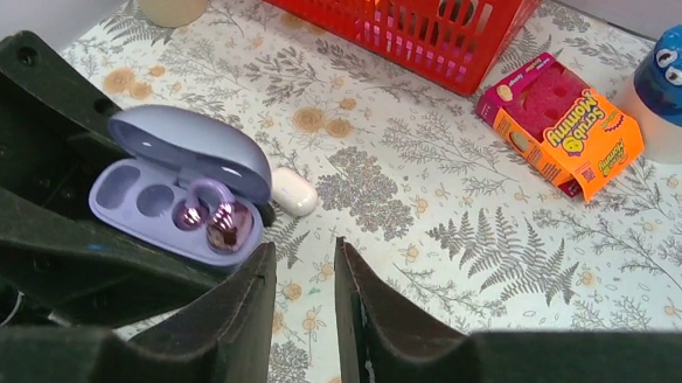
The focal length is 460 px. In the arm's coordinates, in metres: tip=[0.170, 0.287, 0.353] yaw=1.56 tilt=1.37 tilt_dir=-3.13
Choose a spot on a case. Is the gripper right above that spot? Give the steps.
Case: pixel (176, 145)
Going straight down, the gripper lands at: (340, 378)
Gap right in the picture ≈ -0.040 m
Gap up in the picture ≈ 0.031 m
Picture right, in the arm's axes = (cos(yaw), sin(yaw)) = (cos(1.56), sin(1.56)) = (0.011, 1.000)
Picture up, in the arm's axes = (-sin(yaw), cos(yaw)) = (-1.000, 0.011)
Move = gap right * picture right + gap up * picture up = -0.040 * (0.011, 1.000) + 0.031 * (-1.000, 0.011) = (-0.031, -0.040) m
Goal = tip + move = (0.170, 0.287) + (-0.031, -0.040) = (0.139, 0.247) m
Distance to move = sqrt((-0.031)^2 + (-0.040)^2) = 0.051 m
Lined up (within 0.02 m)? 0.051 >= 0.02, so no
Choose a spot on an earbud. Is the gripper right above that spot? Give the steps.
Earbud: pixel (231, 221)
Going straight down, the gripper lands at: (340, 378)
Gap right in the picture ≈ -0.024 m
Gap up in the picture ≈ 0.009 m
Picture right, in the arm's axes = (cos(yaw), sin(yaw)) = (cos(1.56), sin(1.56)) = (0.011, 1.000)
Picture up, in the arm's axes = (-sin(yaw), cos(yaw)) = (-1.000, 0.011)
Move = gap right * picture right + gap up * picture up = -0.024 * (0.011, 1.000) + 0.009 * (-1.000, 0.011) = (-0.009, -0.024) m
Goal = tip + move = (0.170, 0.287) + (-0.009, -0.024) = (0.161, 0.263) m
Distance to move = sqrt((-0.009)^2 + (-0.024)^2) = 0.026 m
Lined up (within 0.02 m)? 0.026 >= 0.02, so no
